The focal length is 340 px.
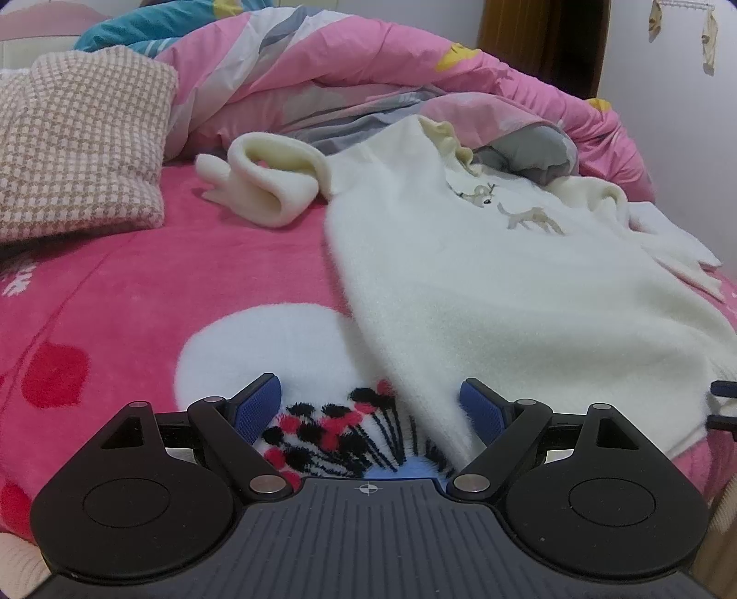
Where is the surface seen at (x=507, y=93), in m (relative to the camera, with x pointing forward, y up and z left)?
(0.579, 0.436, -0.287)

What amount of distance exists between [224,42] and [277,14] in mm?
105

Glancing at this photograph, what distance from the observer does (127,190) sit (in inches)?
9.76

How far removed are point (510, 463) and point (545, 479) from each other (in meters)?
0.010

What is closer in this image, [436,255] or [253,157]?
[436,255]

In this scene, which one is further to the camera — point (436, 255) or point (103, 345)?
point (436, 255)

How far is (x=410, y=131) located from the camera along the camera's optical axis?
47.8 centimetres

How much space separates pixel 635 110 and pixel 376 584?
2228 millimetres

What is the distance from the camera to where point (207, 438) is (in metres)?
0.076

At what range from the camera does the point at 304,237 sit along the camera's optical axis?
0.272m

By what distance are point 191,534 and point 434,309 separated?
0.158 metres

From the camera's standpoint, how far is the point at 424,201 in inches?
13.88

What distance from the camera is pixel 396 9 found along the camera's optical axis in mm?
1806

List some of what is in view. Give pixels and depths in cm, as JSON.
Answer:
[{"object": "pink fleece blanket", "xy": [183, 276], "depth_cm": 20.5}, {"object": "red-and-black tufted motif", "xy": [341, 438], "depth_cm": 13.5}]

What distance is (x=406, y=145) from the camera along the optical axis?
0.466 meters

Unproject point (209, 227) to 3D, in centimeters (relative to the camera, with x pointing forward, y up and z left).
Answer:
(27.3, 6.6, 13.9)

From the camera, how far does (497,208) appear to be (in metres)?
0.423

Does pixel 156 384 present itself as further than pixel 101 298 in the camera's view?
No
